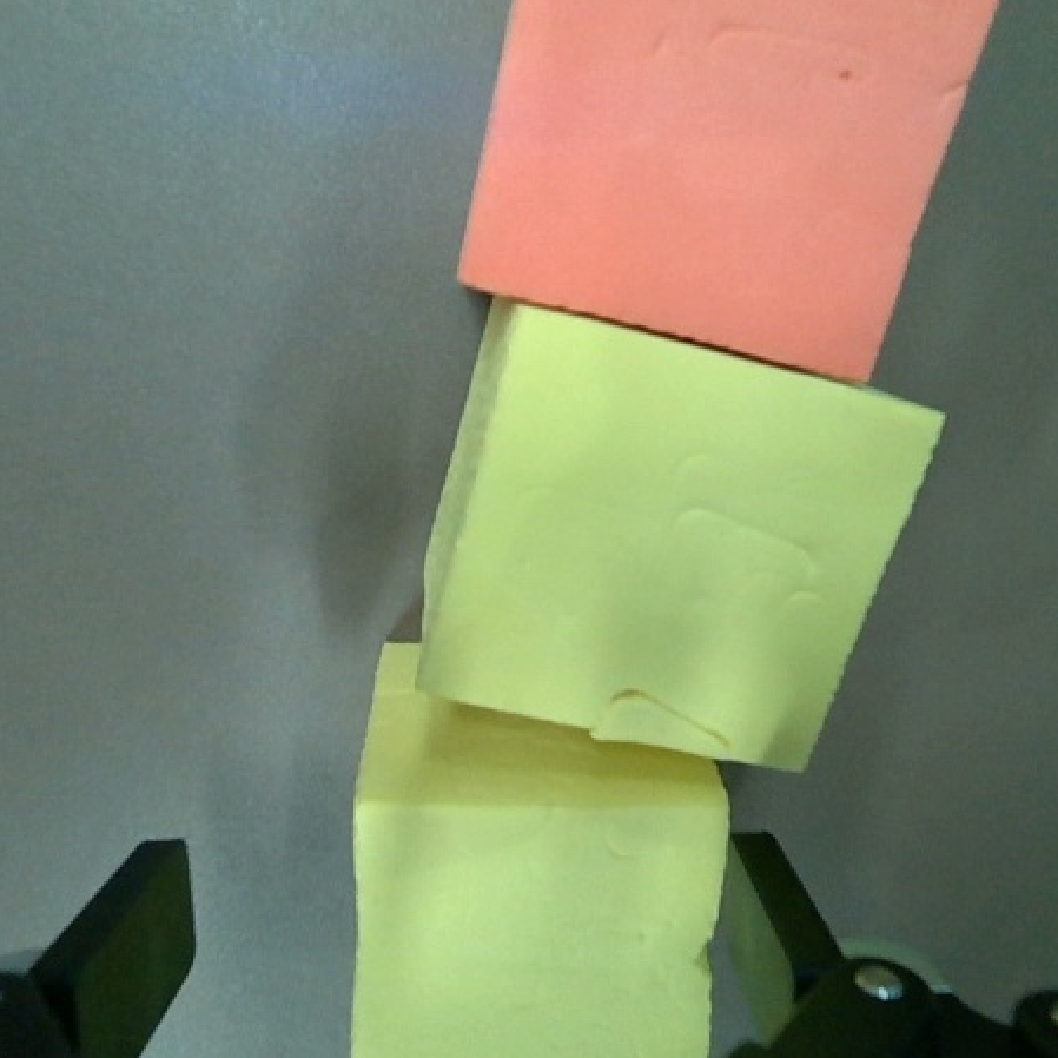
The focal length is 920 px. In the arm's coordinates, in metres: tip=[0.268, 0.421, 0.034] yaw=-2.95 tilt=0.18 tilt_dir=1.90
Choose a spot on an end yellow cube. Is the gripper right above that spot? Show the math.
End yellow cube: at (543, 915)
Where the gripper would land: (460, 849)
Offset right in the image ≈ 0.014 m
Offset up in the image ≈ 0.004 m
Image right, in the arm's axes = (cos(yaw), sin(yaw)) = (cos(-2.95), sin(-2.95)) = (-0.982, -0.190)
Image up, in the arm's axes = (-sin(yaw), cos(yaw)) = (0.190, -0.982)
Move = offset right × image right + offset up × image up = 0.014 × (-0.982, -0.190) + 0.004 × (0.190, -0.982) = (-0.013, -0.007) m
Goal = tip + move = (0.268, 0.421) + (-0.013, -0.007) = (0.255, 0.414) m
Length of the move = √((-0.013)² + (-0.007)²) = 0.015 m
Lined up (within 0.02 m)? 0.015 < 0.02, so yes
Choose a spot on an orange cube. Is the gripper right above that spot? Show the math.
Orange cube: at (729, 149)
Where the gripper would land: (460, 849)
Offset right in the image ≈ 0.039 m
Offset up in the image ≈ 0.115 m
Image right, in the arm's axes = (cos(yaw), sin(yaw)) = (cos(-2.95), sin(-2.95)) = (-0.982, -0.190)
Image up, in the arm's axes = (-sin(yaw), cos(yaw)) = (0.190, -0.982)
Move = offset right × image right + offset up × image up = 0.039 × (-0.982, -0.190) + 0.115 × (0.190, -0.982) = (-0.016, -0.120) m
Goal = tip + move = (0.268, 0.421) + (-0.016, -0.120) = (0.252, 0.301) m
Length of the move = √((-0.016)² + (-0.120)²) = 0.121 m
Lined up (within 0.02 m)? 0.121 ≥ 0.02, so no
